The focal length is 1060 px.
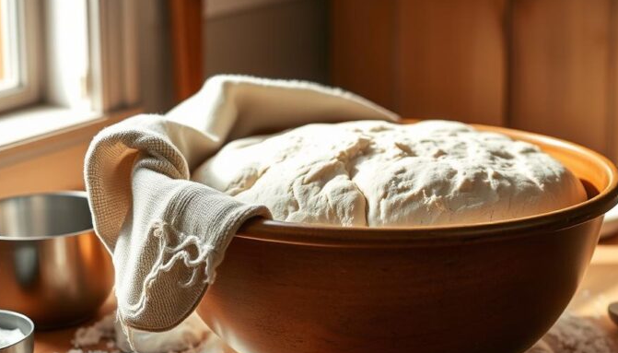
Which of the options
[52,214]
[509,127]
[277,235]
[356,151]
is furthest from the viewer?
[509,127]

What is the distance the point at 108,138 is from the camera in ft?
3.16

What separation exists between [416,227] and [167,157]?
26 centimetres

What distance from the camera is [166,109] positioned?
1.55m

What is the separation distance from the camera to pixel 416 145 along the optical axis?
1.01 m

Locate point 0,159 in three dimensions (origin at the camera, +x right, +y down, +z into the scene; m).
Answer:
(-0.38, -0.02, 1.31)

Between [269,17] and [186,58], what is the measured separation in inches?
10.0

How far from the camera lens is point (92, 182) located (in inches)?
38.3

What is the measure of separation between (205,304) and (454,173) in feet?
0.81

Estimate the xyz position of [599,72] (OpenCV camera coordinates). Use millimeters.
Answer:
(422, -152, 1526)

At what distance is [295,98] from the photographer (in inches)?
46.9

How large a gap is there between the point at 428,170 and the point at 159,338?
1.12 ft

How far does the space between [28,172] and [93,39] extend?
204mm

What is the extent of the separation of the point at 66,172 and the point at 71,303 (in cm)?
32

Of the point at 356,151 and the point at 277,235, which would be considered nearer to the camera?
the point at 277,235

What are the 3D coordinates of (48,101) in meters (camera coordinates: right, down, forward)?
(-0.36, -0.10, 1.48)

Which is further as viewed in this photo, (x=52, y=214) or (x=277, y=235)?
(x=52, y=214)

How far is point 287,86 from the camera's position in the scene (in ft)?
3.91

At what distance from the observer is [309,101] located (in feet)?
3.94

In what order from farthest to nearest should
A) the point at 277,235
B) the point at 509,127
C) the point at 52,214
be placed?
the point at 509,127, the point at 52,214, the point at 277,235

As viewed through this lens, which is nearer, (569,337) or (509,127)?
(569,337)

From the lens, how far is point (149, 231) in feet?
2.92

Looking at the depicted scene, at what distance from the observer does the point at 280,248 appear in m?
0.85
